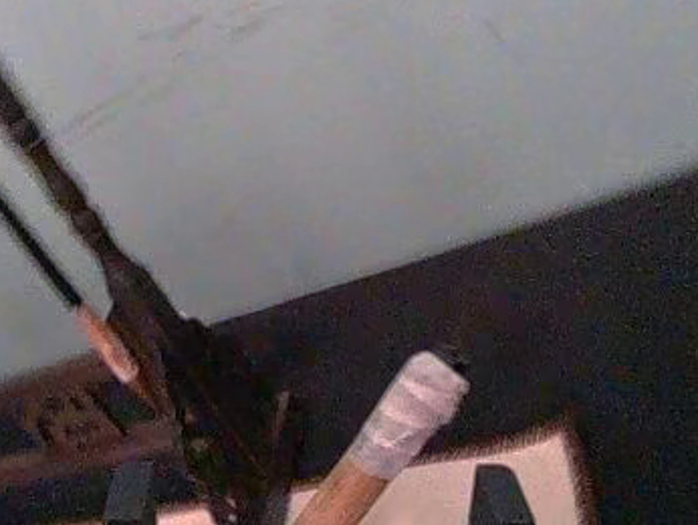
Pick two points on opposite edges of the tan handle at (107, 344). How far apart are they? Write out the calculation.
Actual size ≈ 3.7 cm
Edges: (77, 307), (134, 378)
Apparent size = √((134 - 77)² + (378 - 307)²) = 91 px
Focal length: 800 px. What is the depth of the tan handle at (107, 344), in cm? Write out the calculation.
Distance from the camera = focal length × actual size / apparent size = 800 × 3.7 / 91 = 32.5 cm
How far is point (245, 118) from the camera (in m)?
0.442
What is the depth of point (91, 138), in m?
0.468
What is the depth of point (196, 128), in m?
0.451
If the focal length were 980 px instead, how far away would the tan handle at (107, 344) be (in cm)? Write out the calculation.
Distance from the camera = focal length × actual size / apparent size = 980 × 3.7 / 91 = 39.8 cm
